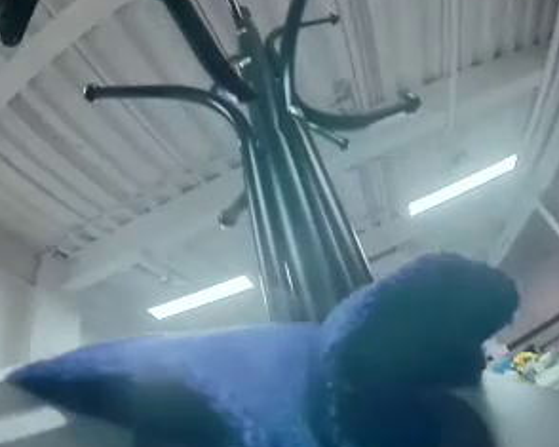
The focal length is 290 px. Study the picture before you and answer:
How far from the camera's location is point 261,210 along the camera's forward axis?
0.585 feet

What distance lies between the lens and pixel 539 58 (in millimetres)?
1676

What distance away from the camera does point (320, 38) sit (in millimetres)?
1636

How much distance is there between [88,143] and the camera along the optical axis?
1.947 meters

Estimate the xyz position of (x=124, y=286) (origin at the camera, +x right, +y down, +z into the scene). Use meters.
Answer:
(-1.976, 0.814, 3.523)

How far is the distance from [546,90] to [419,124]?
1.405 meters

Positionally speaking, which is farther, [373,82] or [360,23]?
[373,82]

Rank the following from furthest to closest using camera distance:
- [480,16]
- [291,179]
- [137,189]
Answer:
[137,189] → [480,16] → [291,179]

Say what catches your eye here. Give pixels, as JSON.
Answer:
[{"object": "pole", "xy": [278, 213]}, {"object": "cloth", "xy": [291, 427]}]

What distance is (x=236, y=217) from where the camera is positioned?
32.1 centimetres

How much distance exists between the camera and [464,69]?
195.2 cm

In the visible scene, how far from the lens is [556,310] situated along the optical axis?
325.0 cm

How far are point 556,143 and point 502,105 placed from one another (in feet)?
3.098

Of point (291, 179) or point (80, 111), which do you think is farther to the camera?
point (80, 111)

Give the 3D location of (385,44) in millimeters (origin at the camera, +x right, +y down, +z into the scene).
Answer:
(727, -1278, 1718)

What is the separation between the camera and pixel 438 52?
1803mm

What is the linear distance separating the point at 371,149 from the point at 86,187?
2397mm

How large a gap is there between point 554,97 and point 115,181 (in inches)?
161.48
